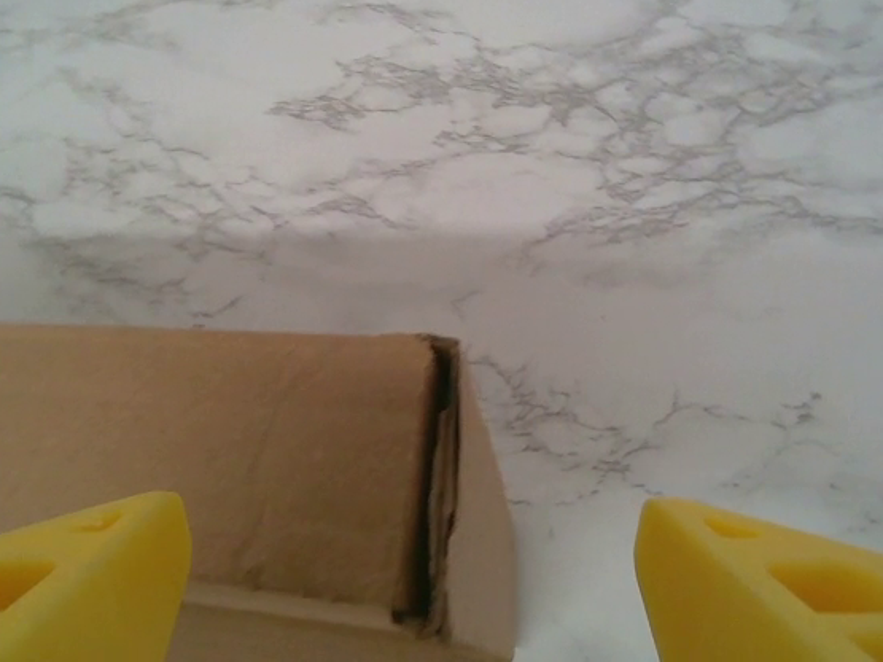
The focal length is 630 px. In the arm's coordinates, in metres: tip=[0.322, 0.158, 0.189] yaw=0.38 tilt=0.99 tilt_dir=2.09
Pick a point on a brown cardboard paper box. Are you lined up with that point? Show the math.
Brown cardboard paper box: pixel (330, 462)
Going straight down, the gripper lands at: (425, 539)
Offset right in the image ≈ -0.016 m
Offset up in the image ≈ 0.013 m
Image right, in the arm's axes = (cos(yaw), sin(yaw)) = (cos(0.38), sin(0.38)) = (0.929, 0.371)
Image up, in the arm's axes = (-sin(yaw), cos(yaw)) = (-0.371, 0.929)
Move = offset right × image right + offset up × image up = -0.016 × (0.929, 0.371) + 0.013 × (-0.371, 0.929) = (-0.020, 0.006) m
New position = tip + move = (0.322, 0.158) + (-0.020, 0.006) = (0.302, 0.164) m
Distance to move = √((-0.020)² + 0.006²) = 0.021 m
Lined up (within 0.02 m)? 0.021 ≥ 0.02, so no
